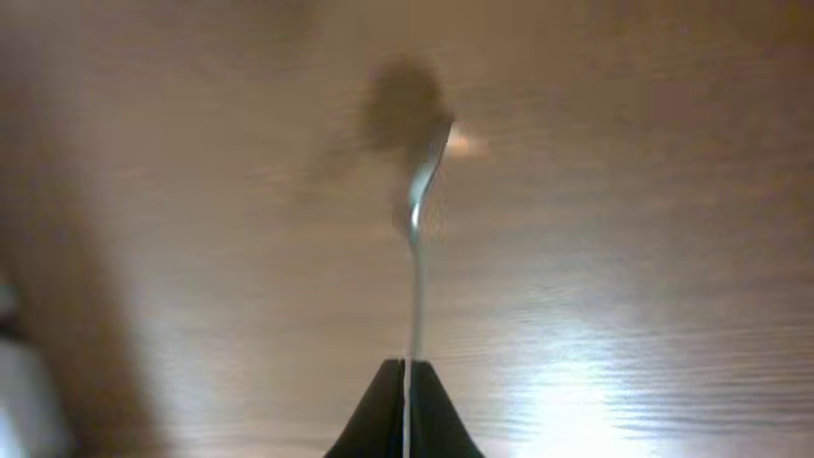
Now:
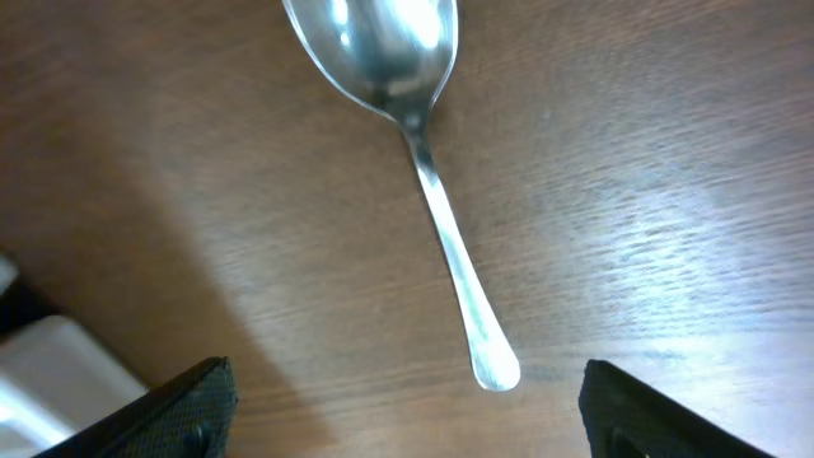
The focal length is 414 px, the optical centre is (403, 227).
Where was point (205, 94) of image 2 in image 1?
[167, 215]
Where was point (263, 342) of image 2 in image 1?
[153, 387]
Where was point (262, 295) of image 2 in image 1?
[163, 348]
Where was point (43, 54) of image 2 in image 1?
[84, 175]
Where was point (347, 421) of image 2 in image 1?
out of view
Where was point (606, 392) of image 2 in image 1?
on the gripper
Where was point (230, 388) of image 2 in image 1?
on the gripper
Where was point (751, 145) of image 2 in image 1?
[461, 306]
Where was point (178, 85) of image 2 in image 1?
[153, 207]
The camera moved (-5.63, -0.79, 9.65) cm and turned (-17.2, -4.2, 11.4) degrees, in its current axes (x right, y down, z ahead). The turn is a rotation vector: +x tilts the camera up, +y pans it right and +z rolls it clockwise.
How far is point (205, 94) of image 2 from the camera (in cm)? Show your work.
In image 1: (167, 215)
Lens distortion: small
Corrected for the turn = (167, 215) rotated by (17.2, 4.2, -11.4) degrees = (188, 135)
Disparity in y = 135 - 94 = 41 px
Pixels from centre = 135 - 227 = -92 px
Depth = (focal length * move down - pixels from centre * move ahead) / disparity = (414 * (-0.79) - (-92) * 9.65) / 41 = (-327.06 - (-887.8)) / 41 = 560.74 / 41 = 13.7 cm
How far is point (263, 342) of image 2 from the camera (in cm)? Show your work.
In image 1: (153, 387)
Lens distortion: small
Corrected for the turn = (153, 387) rotated by (17.2, 4.2, -11.4) degrees = (230, 290)
Disparity in y = 290 - 342 = -52 px
Pixels from centre = 290 - 227 = 63 px
Depth = (focal length * move down - pixels from centre * move ahead) / disparity = (414 * (-0.79) - 63 * 9.65) / (-52) = (-327.06 - 607.95) / (-52) = -935.01 / (-52) = 18.0 cm
